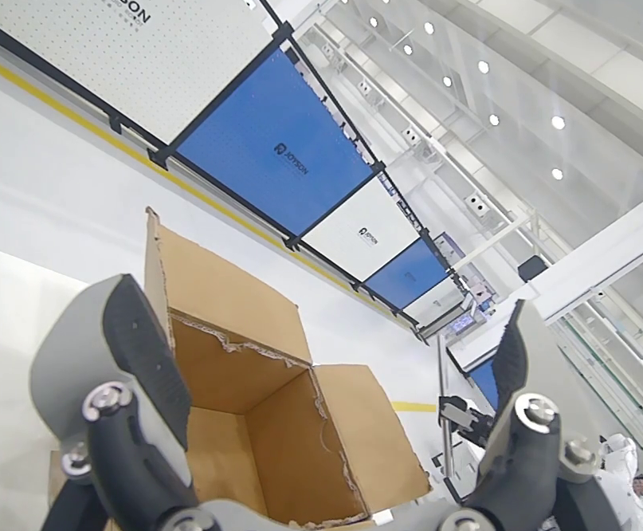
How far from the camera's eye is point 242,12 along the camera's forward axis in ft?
6.718

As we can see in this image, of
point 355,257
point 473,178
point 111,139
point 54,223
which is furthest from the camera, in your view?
point 473,178

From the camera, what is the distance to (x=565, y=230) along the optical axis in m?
7.634

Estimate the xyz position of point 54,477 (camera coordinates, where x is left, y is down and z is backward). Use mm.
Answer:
(265, 209, -358)

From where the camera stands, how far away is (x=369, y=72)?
9206 millimetres

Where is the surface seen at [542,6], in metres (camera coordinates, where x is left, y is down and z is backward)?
(-4.253, -5.027, -7.214)

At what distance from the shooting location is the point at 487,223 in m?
8.157

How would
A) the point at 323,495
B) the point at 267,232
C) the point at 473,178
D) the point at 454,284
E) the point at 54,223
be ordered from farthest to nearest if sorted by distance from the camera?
1. the point at 473,178
2. the point at 454,284
3. the point at 267,232
4. the point at 54,223
5. the point at 323,495

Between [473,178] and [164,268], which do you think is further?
[473,178]

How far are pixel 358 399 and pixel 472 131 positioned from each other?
9606 mm

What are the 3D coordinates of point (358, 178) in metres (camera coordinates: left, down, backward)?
(-0.320, -0.730, -3.254)

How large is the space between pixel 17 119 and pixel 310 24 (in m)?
9.249

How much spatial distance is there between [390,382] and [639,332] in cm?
702.0

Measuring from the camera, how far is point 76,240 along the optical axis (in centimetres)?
142.0

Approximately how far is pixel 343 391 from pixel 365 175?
9.318ft

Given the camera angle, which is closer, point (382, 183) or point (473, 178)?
point (382, 183)

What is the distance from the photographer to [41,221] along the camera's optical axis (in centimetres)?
134.2

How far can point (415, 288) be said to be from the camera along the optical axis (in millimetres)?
5041

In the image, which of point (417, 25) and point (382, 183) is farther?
point (417, 25)

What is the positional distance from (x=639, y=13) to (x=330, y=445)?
28.541ft

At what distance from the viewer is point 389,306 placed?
518.1cm

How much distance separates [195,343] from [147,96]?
214.5 cm

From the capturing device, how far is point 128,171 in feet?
6.716
